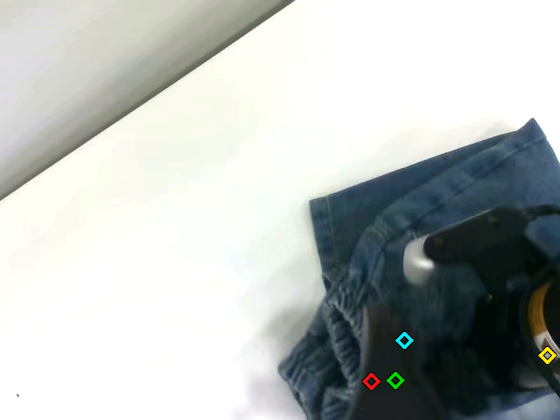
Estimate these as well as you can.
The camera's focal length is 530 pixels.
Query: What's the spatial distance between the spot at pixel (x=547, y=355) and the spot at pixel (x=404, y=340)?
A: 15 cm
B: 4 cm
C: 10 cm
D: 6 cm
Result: B
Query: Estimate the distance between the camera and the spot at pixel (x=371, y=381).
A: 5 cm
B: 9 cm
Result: B
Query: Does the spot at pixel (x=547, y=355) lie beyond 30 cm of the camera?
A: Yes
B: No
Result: B
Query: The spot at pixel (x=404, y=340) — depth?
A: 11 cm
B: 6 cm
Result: A
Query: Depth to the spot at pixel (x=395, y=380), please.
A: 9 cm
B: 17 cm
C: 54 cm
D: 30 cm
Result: A
